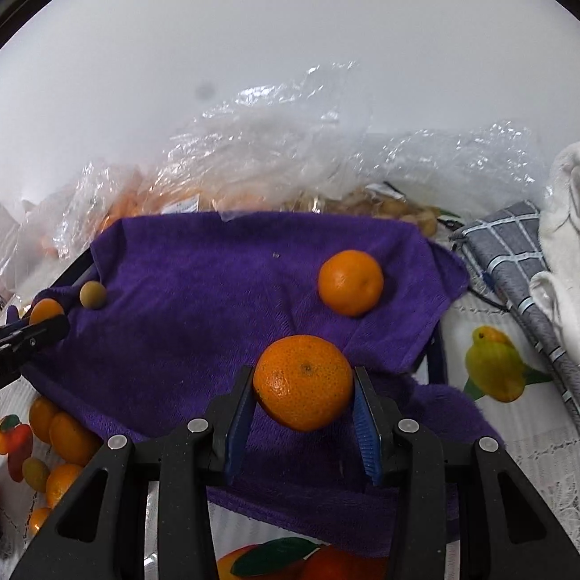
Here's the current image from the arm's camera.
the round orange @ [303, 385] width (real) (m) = 0.04
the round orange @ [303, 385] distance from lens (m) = 0.10
